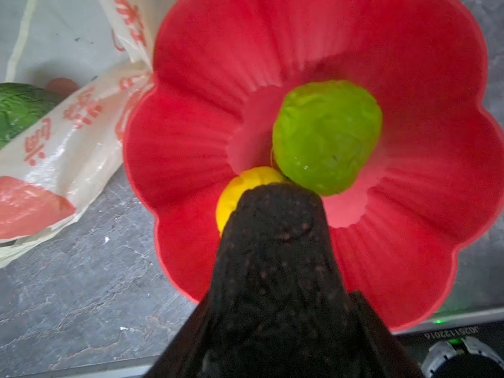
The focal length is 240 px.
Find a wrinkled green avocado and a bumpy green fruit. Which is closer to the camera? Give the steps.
Wrinkled green avocado: pixel (9, 106), depth ≈ 18.2 cm
Bumpy green fruit: pixel (327, 127), depth ≈ 13.6 cm
Comparison: 13.6 < 18.2
Answer: bumpy green fruit
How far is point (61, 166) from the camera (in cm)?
16.1
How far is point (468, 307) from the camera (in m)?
0.21
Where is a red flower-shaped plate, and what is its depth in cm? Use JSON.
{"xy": [315, 21], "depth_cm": 17.5}
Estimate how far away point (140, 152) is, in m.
0.18
